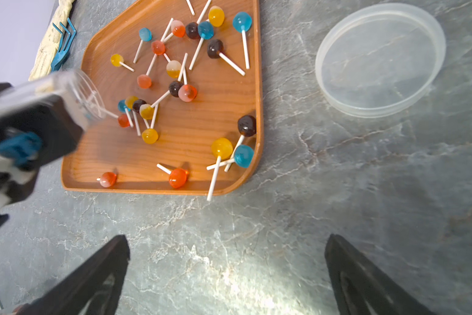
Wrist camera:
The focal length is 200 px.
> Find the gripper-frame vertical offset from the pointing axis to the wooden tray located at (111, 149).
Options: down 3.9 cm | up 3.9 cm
down 3.9 cm
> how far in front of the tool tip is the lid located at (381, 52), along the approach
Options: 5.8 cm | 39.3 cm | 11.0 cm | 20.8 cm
5.8 cm
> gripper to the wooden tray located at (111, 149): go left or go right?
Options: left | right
left
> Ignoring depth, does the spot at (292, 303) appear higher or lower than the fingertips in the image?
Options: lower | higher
lower
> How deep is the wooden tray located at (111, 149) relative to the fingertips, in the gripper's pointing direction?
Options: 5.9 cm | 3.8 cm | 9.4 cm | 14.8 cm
14.8 cm
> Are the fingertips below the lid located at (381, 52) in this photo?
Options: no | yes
yes
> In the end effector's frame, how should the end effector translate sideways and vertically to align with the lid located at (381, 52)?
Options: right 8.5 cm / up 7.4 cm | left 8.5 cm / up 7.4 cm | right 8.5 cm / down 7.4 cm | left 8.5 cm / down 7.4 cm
right 8.5 cm / up 7.4 cm
